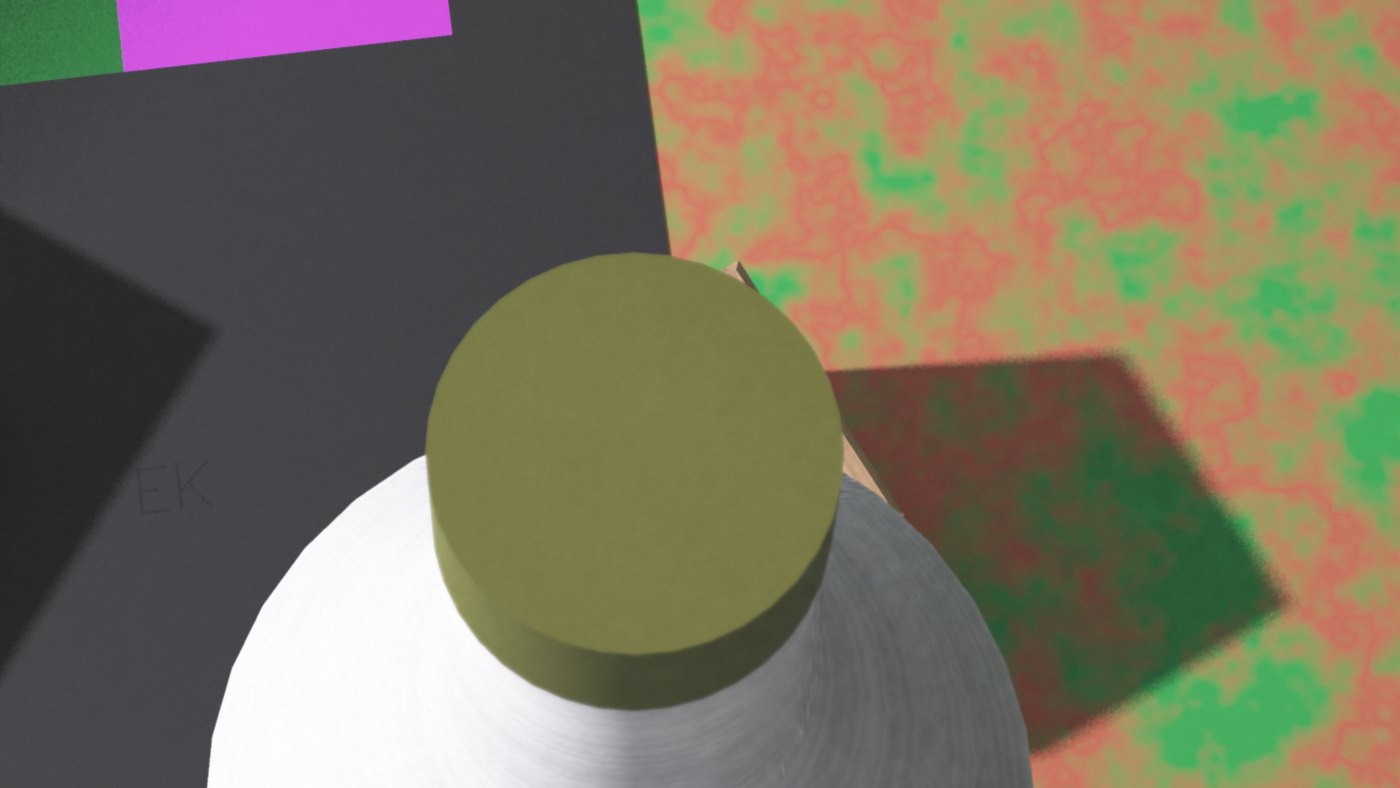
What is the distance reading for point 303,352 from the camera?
0.71m

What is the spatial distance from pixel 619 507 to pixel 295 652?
4.07 inches

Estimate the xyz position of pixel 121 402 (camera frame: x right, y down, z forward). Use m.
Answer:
(-0.074, 0.001, 0.708)

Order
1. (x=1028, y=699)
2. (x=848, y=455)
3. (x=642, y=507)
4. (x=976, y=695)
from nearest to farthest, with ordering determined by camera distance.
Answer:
(x=642, y=507) → (x=976, y=695) → (x=848, y=455) → (x=1028, y=699)

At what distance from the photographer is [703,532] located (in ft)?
1.29

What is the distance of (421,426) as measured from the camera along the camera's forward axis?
0.71m

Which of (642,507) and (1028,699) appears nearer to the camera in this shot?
(642,507)

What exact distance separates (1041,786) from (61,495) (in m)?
0.13

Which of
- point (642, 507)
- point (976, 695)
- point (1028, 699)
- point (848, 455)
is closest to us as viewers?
point (642, 507)

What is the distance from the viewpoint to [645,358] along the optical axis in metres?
0.40

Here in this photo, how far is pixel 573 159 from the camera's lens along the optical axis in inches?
28.29

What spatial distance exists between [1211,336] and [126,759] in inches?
5.91

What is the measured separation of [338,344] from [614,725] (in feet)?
0.99

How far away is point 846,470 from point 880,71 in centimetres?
8.5

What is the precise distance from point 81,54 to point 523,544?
341 mm

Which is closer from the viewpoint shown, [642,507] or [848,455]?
[642,507]

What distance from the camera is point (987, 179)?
0.72 meters

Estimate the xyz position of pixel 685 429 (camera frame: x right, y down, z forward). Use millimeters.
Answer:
(-1, 3, 394)

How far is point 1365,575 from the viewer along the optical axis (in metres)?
0.70

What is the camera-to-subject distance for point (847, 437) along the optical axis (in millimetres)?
658

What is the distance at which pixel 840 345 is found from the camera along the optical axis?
71.2 cm

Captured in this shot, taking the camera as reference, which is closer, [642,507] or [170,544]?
[642,507]

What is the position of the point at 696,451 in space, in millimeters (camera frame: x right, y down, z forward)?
(0, 4, 394)
